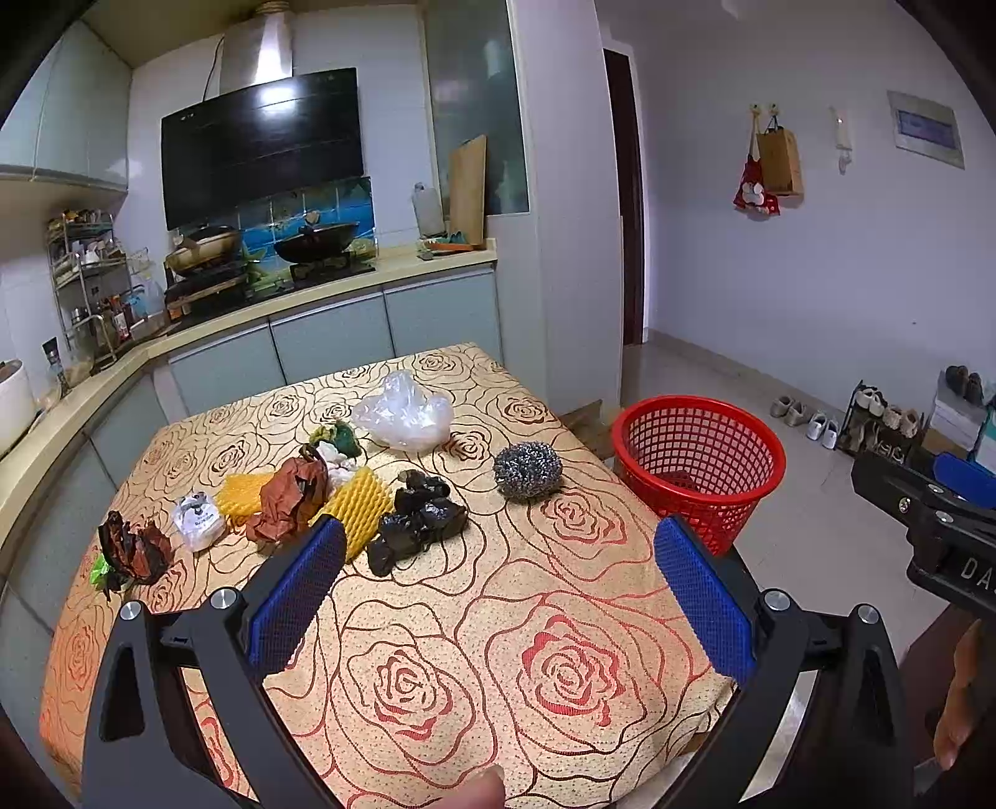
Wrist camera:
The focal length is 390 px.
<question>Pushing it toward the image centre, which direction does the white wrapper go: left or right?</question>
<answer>Right.</answer>
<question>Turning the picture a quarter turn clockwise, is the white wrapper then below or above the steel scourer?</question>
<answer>Above.</answer>
